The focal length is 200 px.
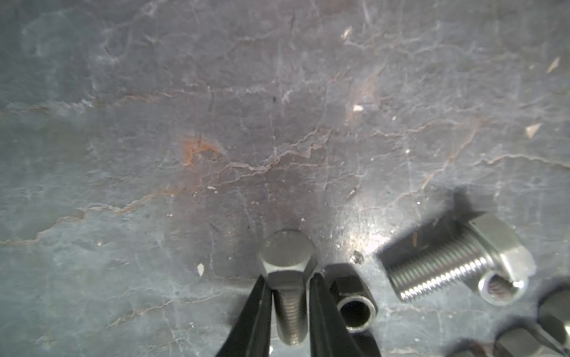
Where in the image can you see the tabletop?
[216, 123]

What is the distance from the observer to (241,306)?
4.29 inches

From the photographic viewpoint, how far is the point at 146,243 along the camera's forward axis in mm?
102

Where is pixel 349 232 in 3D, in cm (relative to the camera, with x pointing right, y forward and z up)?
(3.0, 9.9, -2.8)

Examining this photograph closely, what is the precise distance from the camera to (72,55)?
0.085 m

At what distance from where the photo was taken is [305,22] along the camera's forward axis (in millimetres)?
80

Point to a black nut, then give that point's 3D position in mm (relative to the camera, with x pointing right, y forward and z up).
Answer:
(351, 297), at (29, 93, -54)

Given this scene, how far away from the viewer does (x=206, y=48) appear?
0.083 meters

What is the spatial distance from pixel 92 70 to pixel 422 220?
0.534 ft

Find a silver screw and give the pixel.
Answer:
[288, 256]

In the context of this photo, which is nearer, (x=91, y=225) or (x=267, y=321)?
(x=267, y=321)

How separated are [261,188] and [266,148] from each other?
18 mm

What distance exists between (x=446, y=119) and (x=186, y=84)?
11.4 centimetres

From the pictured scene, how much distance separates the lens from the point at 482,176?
9.1 centimetres

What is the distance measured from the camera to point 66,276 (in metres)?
0.107

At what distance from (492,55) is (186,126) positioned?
5.20 inches

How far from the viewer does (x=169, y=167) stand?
0.094 metres

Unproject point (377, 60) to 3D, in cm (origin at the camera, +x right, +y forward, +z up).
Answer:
(3.7, 8.2, 4.3)
